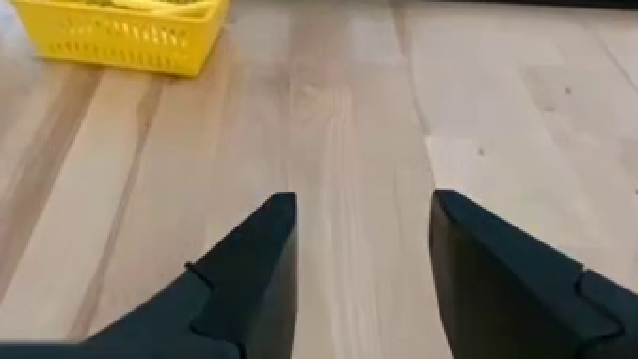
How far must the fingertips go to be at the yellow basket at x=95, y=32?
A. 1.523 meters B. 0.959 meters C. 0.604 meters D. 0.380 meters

D

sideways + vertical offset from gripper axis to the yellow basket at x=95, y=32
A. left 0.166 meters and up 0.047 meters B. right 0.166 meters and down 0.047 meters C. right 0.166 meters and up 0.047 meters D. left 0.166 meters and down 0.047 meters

D

